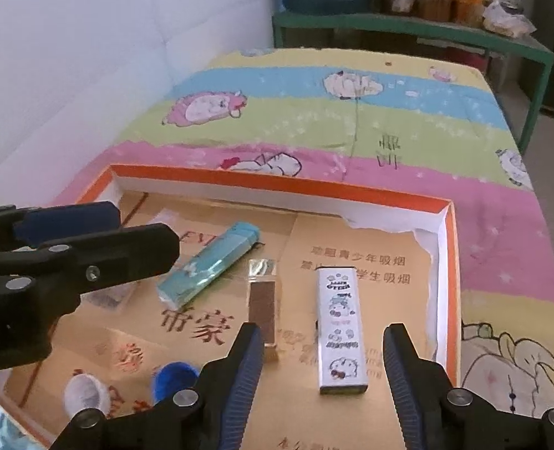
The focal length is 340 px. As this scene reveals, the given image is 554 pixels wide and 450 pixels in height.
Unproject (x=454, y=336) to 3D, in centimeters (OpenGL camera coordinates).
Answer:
(8.8, -5.6, -14.8)

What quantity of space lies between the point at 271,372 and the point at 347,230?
0.384ft

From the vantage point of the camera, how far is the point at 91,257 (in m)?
0.095

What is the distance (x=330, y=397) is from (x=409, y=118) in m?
0.321

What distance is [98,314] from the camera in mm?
212

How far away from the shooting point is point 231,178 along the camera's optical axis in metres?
0.264

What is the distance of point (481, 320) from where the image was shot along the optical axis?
0.595 ft

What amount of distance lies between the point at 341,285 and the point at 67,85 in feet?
1.249

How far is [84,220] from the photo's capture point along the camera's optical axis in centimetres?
15.7

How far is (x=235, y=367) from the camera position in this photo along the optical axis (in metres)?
0.093

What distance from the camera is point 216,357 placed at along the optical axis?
184mm

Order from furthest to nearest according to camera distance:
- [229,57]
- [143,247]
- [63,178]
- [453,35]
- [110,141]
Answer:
[453,35], [229,57], [110,141], [63,178], [143,247]

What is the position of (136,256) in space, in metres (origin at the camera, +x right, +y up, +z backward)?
(-0.050, -0.011, -0.113)

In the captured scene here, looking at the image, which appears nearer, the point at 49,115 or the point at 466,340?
the point at 466,340

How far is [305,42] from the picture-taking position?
1.089m

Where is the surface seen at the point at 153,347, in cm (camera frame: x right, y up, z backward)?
(-7.8, -7.3, -19.2)

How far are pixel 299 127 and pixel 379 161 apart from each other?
104mm

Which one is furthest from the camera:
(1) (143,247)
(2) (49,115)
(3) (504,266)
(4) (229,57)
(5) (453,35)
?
(5) (453,35)

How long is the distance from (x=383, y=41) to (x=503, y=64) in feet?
2.737

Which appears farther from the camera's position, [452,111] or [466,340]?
[452,111]

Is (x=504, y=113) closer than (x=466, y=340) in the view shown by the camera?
No

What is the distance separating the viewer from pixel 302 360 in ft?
0.584

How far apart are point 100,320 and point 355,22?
0.911m
